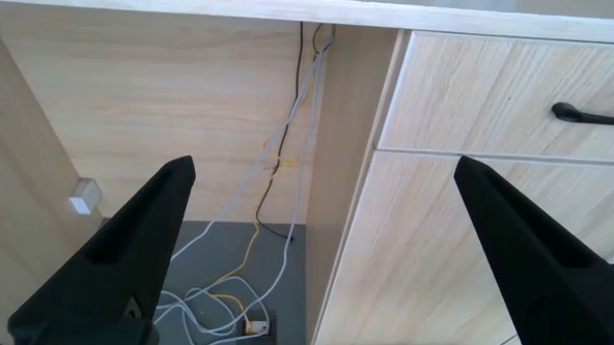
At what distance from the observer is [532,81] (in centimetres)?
30.5

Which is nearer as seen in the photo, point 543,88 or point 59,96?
point 543,88

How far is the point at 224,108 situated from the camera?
0.904 meters

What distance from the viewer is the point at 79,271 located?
0.075 meters

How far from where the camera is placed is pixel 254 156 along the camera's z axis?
102.6 cm

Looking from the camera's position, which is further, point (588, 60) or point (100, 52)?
point (100, 52)

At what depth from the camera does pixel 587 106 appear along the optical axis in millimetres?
325

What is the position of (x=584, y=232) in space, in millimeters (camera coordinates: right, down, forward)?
(413, 89, 505)

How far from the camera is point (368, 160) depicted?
1.257ft

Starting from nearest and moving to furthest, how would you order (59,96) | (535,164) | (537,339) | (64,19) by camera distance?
(537,339) < (535,164) < (64,19) < (59,96)

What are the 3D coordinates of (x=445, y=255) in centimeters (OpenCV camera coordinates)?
(22.3, 13.5, 54.5)

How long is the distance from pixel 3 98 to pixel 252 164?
61.8 centimetres

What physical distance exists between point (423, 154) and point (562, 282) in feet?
1.012

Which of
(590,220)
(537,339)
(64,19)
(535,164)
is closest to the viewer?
(537,339)

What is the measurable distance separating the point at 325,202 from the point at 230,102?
390 millimetres

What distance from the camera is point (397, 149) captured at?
0.368 m

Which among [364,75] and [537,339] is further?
[364,75]

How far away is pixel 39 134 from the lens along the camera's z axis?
2.921 ft

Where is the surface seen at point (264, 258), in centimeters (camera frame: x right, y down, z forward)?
(-14.3, 29.8, 115.4)

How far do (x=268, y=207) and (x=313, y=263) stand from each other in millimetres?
352

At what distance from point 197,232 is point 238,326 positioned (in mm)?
366

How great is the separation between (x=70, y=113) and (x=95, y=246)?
103.2cm

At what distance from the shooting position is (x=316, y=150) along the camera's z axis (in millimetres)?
931
